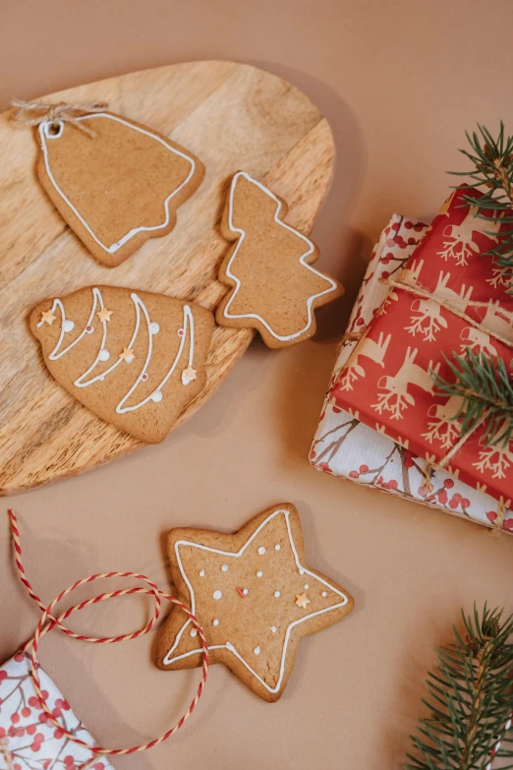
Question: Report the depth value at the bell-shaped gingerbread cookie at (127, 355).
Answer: 18.3in.

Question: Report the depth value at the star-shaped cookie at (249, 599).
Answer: 18.1in.

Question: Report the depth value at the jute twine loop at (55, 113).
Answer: 19.2in.

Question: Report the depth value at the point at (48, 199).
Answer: 19.2in.

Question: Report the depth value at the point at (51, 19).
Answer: 21.8in.

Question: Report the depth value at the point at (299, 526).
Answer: 18.7in.

